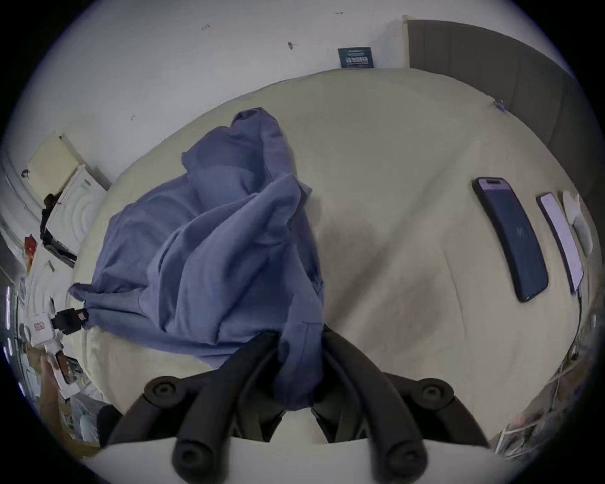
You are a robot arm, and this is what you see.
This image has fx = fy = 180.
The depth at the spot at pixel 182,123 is 72.3 centimetres.
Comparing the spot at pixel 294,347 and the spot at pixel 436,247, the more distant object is the spot at pixel 436,247.
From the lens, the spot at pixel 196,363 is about 12.1 centimetres away.
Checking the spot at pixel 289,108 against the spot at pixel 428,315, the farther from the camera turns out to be the spot at pixel 289,108.
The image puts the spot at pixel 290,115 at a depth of 30.2 centimetres.
